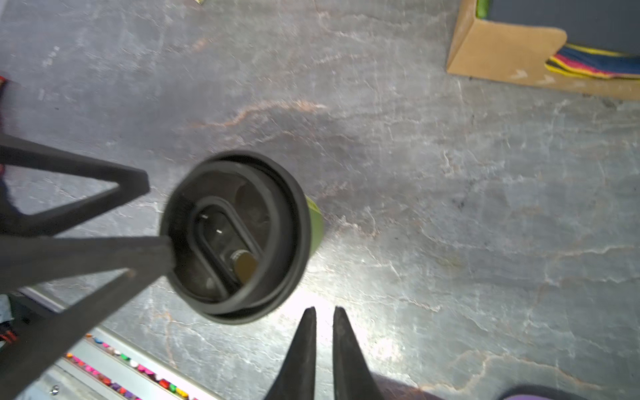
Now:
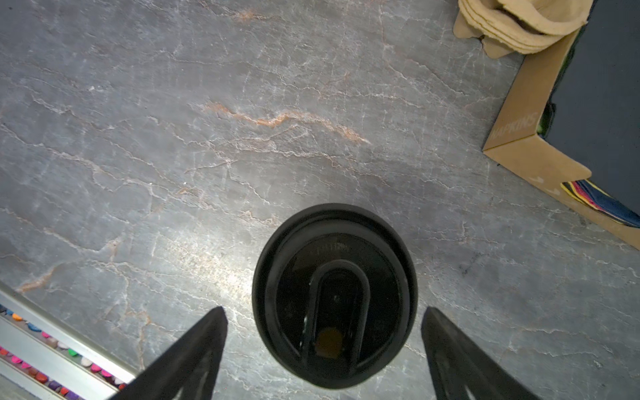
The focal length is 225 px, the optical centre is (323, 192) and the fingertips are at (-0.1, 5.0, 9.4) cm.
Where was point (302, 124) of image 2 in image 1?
[261, 113]
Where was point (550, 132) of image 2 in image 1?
[494, 8]
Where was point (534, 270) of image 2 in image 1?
[555, 181]
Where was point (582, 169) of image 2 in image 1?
[551, 33]
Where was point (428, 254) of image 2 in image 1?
[412, 197]
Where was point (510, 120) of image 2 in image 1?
[459, 24]
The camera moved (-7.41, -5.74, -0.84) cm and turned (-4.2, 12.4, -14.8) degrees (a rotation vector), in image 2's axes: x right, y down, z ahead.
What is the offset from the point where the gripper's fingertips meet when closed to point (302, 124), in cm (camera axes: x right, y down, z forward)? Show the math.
In image 1: (261, 113)
Lens distortion: small
Corrected for the turn = (261, 113) rotated by (4.2, -12.4, 14.8) degrees = (230, 65)
Parallax in x = 230 - 302 = -72 px
Pixels from centre = 230 - 323 = -93 px
Depth = (focal length * move right - pixels from centre * move ahead) / parallax = (225 * (-7.41) - (-93) * (-0.84)) / (-72) = (-1667.25 - 78.12) / (-72) = -1745.37 / (-72) = 24.2 cm
Right of the camera ~ -2.3 cm
Down from the camera ~ -6.9 cm
From the fingertips = (right, down, depth) - fingertips = (-2.3, -6.9, 24.2) - (-0.1, 5.0, 9.4) = (-2.2, -11.9, 14.8) cm
Would closing now pinch that exact spot? no
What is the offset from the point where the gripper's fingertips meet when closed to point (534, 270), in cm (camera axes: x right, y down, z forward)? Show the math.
In image 1: (555, 181)
Lens distortion: small
Corrected for the turn = (555, 181) rotated by (4.2, -12.4, 14.8) degrees = (470, 212)
Parallax in x = 470 - 534 = -64 px
Pixels from centre = 470 - 323 = 147 px
Depth = (focal length * move right - pixels from centre * move ahead) / parallax = (225 * (-7.41) - 147 * (-0.84)) / (-64) = (-1667.25 - (-123.48)) / (-64) = -1543.77 / (-64) = 24.1 cm
Right of the camera ~ 22.7 cm
Down from the camera ~ 7.9 cm
From the fingertips = (right, down, depth) - fingertips = (22.7, 7.9, 24.1) - (-0.1, 5.0, 9.4) = (22.8, 2.9, 14.7) cm
Would closing now pinch that exact spot? no
